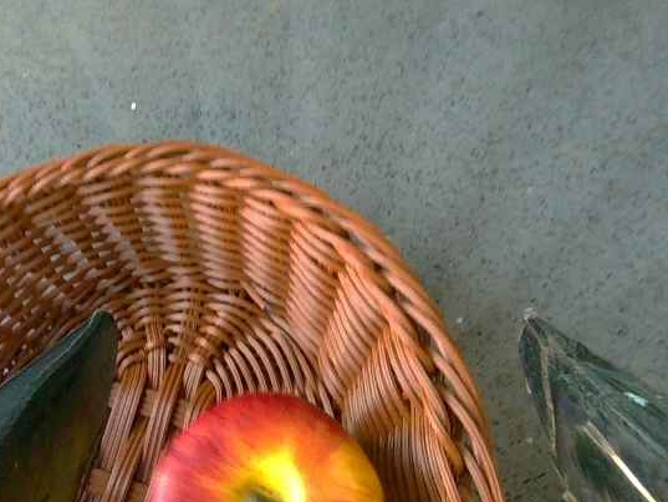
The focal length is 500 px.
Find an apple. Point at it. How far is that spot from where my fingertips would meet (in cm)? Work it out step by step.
Where the fingertips would meet: at (311, 329), depth ≈ 10.2 cm
Apple: at (263, 455), depth ≈ 13.4 cm
Forward = object depth − fingertip depth = 13.4 − 10.2 = 3.2 cm
Right of the fingertips ≈ -1.0 cm
Down from the fingertips ≈ 4.1 cm
Distance = √(forward² + right² + down²) = √(3.2² + (-1.0)² + 4.1²) = 5.3 cm
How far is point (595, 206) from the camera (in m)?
0.250
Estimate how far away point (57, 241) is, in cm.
20.9
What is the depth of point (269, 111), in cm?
29.6
